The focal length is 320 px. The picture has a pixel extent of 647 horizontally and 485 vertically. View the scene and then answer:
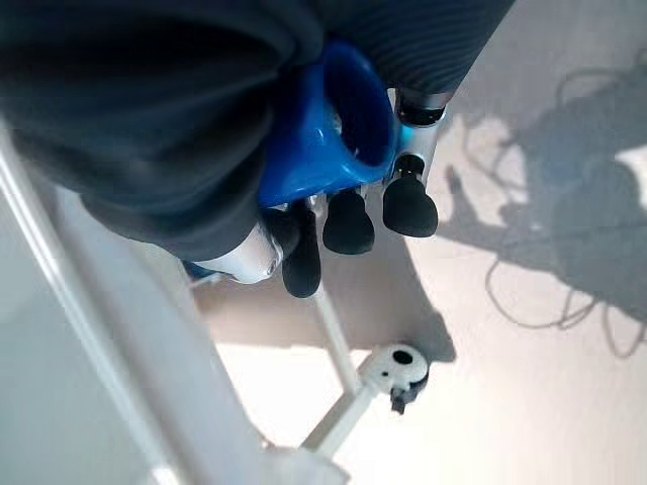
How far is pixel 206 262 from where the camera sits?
0.090 metres

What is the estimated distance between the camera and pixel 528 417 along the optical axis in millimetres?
584

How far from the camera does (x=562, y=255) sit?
47.2 centimetres

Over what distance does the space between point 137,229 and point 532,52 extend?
0.529 m

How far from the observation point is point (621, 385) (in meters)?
0.480

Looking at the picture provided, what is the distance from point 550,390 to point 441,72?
65.5 centimetres

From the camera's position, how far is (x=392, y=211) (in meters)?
0.123

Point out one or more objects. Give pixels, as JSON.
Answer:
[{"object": "bed castor", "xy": [396, 372]}]

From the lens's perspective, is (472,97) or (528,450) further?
(528,450)

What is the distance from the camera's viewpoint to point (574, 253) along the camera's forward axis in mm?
463

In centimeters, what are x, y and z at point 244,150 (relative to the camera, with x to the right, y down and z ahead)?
(-1.3, -2.2, 6.4)

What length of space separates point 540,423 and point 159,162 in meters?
0.750

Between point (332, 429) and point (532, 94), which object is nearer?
point (532, 94)

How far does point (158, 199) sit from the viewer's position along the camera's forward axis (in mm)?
60

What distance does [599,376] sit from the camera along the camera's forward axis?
1.620 ft

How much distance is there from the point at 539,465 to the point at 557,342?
270 millimetres

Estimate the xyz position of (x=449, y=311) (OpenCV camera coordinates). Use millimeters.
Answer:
(263, 102, 600)

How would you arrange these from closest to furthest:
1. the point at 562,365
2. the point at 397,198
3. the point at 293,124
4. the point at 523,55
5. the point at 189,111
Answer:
the point at 189,111, the point at 293,124, the point at 397,198, the point at 523,55, the point at 562,365
